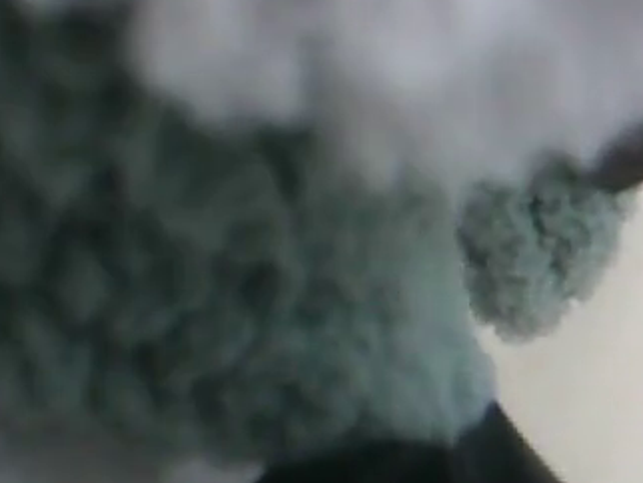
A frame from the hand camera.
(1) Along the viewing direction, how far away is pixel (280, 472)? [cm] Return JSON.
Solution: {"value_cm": 8.8}
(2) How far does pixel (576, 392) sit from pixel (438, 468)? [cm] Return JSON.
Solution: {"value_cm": 12.4}
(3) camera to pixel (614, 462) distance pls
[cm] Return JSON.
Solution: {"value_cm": 20.5}
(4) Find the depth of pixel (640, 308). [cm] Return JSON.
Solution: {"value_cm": 22.5}
